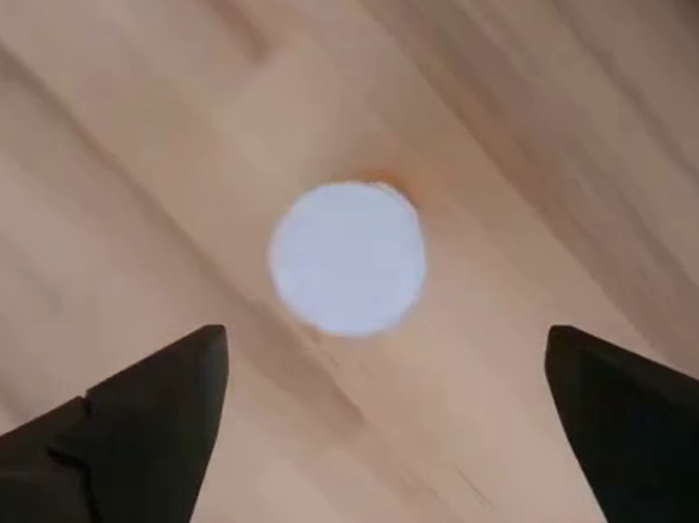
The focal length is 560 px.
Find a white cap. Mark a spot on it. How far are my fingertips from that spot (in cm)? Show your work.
Where the fingertips would meet: at (394, 346), depth ≈ 10.9 cm
White cap: at (346, 260), depth ≈ 15.5 cm
Forward = object depth - fingertip depth = 15.5 - 10.9 = 4.6 cm
Right of the fingertips ≈ -0.9 cm
Down from the fingertips ≈ -1.6 cm
Straight-line distance = sqrt(forward^2 + right^2 + down^2) = sqrt(4.6^2 + (-0.9)^2 + (-1.6)^2) = 5.0 cm
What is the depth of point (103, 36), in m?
0.218
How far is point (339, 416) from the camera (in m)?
0.245
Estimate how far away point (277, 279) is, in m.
0.160
